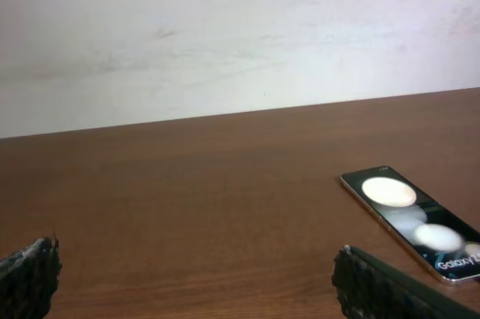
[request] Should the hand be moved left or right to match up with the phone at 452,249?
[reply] Right.
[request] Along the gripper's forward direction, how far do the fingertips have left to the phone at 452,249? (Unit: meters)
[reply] 0.141 metres.
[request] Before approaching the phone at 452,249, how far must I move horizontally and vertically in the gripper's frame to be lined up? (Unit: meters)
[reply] Right: 0.236 metres and down: 0.131 metres.
